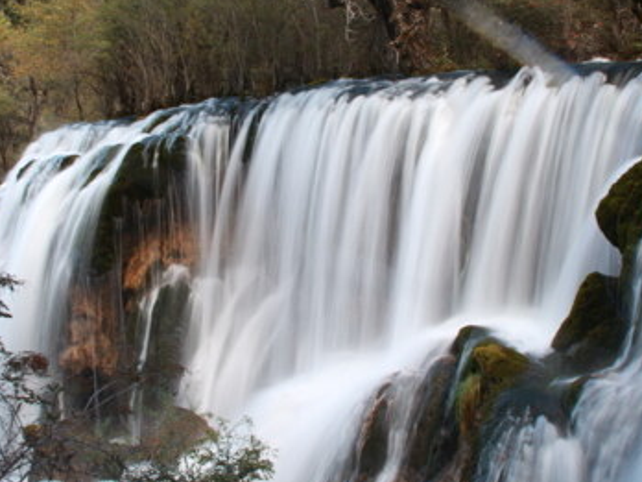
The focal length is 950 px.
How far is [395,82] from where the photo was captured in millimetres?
15127

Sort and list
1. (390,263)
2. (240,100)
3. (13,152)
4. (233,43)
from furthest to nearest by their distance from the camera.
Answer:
(13,152) > (233,43) > (240,100) > (390,263)

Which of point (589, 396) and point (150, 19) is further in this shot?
point (150, 19)

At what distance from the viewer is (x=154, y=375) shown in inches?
353

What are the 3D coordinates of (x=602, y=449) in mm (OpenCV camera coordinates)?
(2188, 1621, 7469)

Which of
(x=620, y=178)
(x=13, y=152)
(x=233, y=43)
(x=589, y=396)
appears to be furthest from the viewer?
(x=13, y=152)

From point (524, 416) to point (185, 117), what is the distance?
1030 centimetres

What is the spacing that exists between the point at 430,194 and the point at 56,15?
20.0m

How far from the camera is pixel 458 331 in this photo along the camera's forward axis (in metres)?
10.5

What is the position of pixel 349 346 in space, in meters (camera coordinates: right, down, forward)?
(0.39, 1.45, 13.18)

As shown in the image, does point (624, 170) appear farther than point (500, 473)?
Yes

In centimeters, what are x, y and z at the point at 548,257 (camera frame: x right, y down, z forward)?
(267, 19, 1117)

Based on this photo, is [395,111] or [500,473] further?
[395,111]

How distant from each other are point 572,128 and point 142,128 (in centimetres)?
918

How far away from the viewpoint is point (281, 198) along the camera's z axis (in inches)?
584

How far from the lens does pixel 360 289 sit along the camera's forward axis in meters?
13.2

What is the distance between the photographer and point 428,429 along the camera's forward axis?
9228mm

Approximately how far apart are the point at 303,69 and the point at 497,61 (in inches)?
199

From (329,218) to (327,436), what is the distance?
434 cm

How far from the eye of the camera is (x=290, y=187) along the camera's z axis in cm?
1475

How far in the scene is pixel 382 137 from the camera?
1373cm

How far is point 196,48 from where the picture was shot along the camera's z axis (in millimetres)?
23499

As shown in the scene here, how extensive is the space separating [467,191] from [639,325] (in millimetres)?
4421
